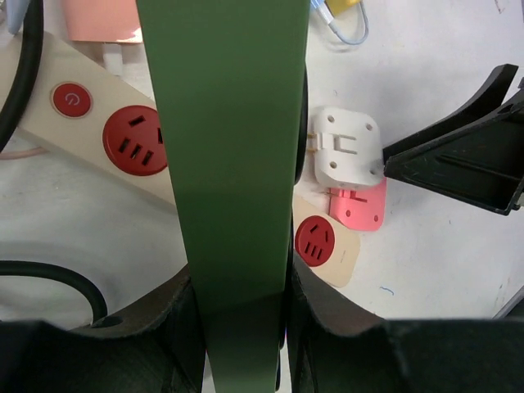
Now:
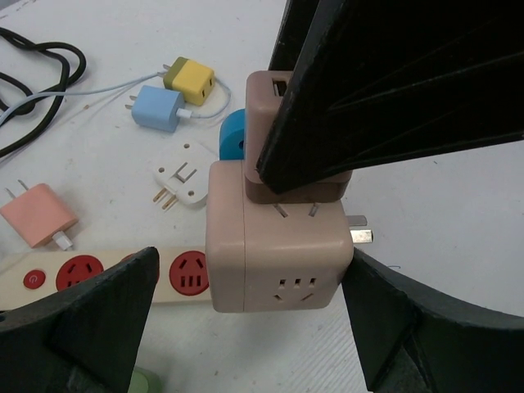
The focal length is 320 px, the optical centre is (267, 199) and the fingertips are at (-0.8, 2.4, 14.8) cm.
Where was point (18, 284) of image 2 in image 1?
[43, 93]
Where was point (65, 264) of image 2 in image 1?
[129, 108]
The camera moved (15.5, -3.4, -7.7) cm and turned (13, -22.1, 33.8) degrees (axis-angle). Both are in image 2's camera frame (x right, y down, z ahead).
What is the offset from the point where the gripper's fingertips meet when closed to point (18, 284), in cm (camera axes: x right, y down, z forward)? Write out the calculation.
In image 1: (43, 93)
Lens distortion: small
Without the rotation = (43, 93) rotated by (-13, 22.1, -33.8) degrees = (192, 261)
Shift in x = 192 - 18 = 174 px
Pixels from centre = 192 - 267 = -75 px
Depth = (focal length × move right - pixels from centre × move ahead) / shift = (320 × 15.5 - (-75) × (-7.7)) / 174 = (4960 - 577.5) / 174 = 4382.5 / 174 = 25.2 cm
Right of the camera ≈ -19.9 cm
Down from the camera ≈ 6.8 cm
Offset = (right, down, depth) - fingertips = (-19.9, 6.8, 25.2) - (-0.8, 2.4, 14.8) = (-19.1, 4.4, 10.4) cm
Would closing now pinch that exact spot? no
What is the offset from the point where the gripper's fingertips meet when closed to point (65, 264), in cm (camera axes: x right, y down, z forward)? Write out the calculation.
In image 1: (129, 108)
Lens distortion: small
Without the rotation = (129, 108) rotated by (-13, 22.1, -33.8) degrees = (251, 233)
Shift in x = 251 - 65 = 186 px
Pixels from centre = 251 - 267 = -16 px
Depth = (focal length × move right - pixels from centre × move ahead) / shift = (320 × 15.5 - (-16) × (-7.7)) / 186 = (4960 - 123.2) / 186 = 4836.8 / 186 = 26.0 cm
Right of the camera ≈ -16.6 cm
Down from the camera ≈ 5.3 cm
Offset = (right, down, depth) - fingertips = (-16.6, 5.3, 26.0) - (-0.8, 2.4, 14.8) = (-15.8, 2.9, 11.2) cm
Would closing now pinch that exact spot? no
